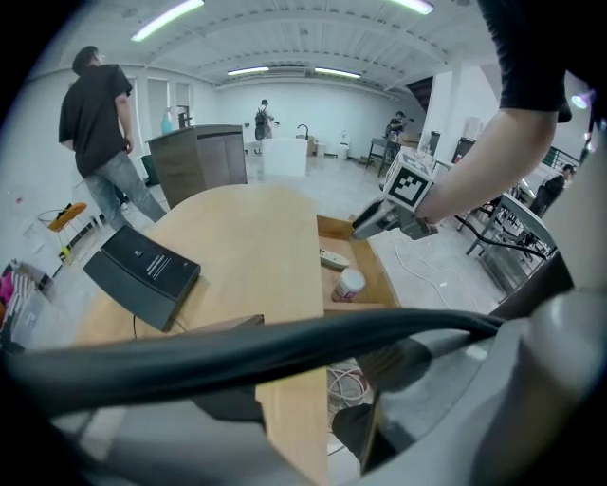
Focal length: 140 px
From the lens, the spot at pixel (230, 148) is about 41.3 in away.
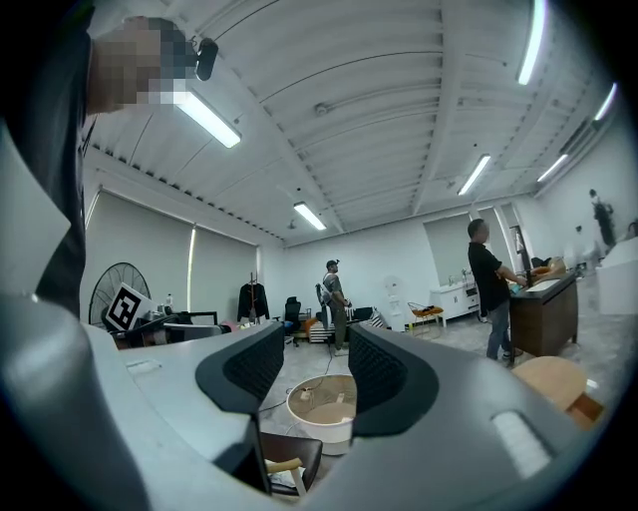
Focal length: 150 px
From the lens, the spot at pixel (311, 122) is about 51.9 in away.
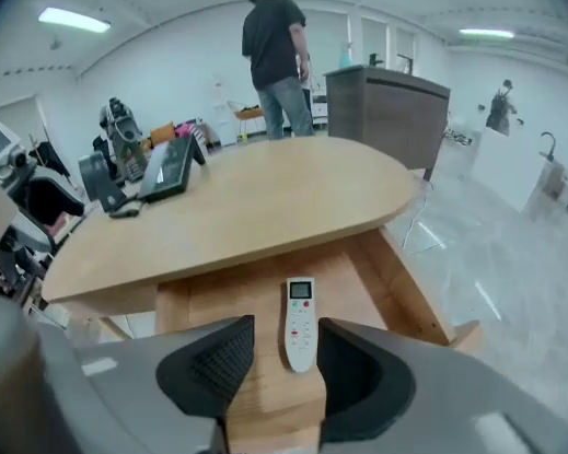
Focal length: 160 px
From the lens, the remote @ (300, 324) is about 7.7 in away.
